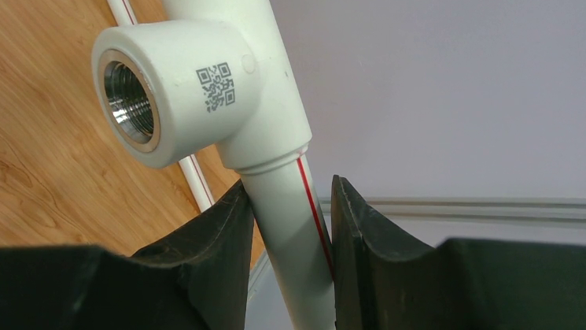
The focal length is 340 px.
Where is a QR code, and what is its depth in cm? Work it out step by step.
Location: (214, 76)
Endpoints: (212, 66), (222, 105)
Span in pixels = √((222 - 212)² + (105 - 66)²) = 40 px
Real span ≈ 1.1 cm
Depth = focal length · real span / span in pixels = 340 · 1.1 / 40 = 9.4 cm
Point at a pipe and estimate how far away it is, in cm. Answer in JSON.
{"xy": [123, 9], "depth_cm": 45.2}
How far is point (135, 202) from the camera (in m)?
0.46
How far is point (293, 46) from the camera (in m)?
0.53
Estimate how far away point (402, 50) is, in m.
0.46
